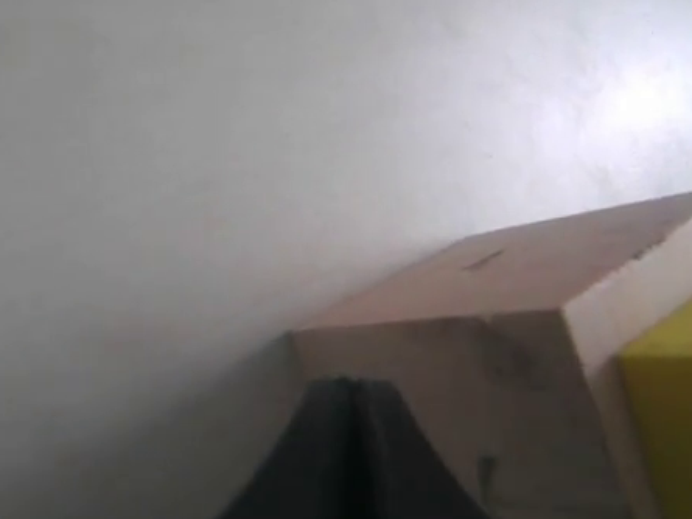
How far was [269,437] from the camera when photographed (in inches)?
7.16

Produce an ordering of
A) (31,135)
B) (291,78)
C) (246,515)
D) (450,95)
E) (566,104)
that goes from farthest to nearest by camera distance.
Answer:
(566,104) → (450,95) → (291,78) → (31,135) → (246,515)

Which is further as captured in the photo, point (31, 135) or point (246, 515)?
point (31, 135)

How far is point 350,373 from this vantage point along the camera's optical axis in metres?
0.170

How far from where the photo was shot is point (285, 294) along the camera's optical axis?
19.1cm

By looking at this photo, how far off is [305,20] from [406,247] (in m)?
0.069

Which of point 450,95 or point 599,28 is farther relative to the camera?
point 599,28

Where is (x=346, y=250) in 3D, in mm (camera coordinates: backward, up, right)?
(-204, 2, 0)

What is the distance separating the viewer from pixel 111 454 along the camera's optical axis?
15.9 centimetres

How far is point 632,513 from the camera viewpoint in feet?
0.383

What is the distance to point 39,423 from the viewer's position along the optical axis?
151mm

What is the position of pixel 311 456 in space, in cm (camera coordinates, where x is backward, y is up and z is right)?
(-9.1, -2.3, -0.4)

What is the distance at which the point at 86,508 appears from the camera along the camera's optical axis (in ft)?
0.507

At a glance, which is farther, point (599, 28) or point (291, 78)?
point (599, 28)

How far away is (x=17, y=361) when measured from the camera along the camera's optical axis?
15.0 centimetres

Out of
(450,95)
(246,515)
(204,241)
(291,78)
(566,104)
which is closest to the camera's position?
(246,515)

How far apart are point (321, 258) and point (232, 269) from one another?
27 millimetres

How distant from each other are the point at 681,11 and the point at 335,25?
210 mm

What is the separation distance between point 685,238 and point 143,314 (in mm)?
111

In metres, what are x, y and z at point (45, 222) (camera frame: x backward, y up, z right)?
(-0.156, 0.007, -0.061)

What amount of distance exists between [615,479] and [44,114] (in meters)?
0.128

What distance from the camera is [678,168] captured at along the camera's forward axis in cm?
32.4

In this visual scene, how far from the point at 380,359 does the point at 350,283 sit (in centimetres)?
4.8
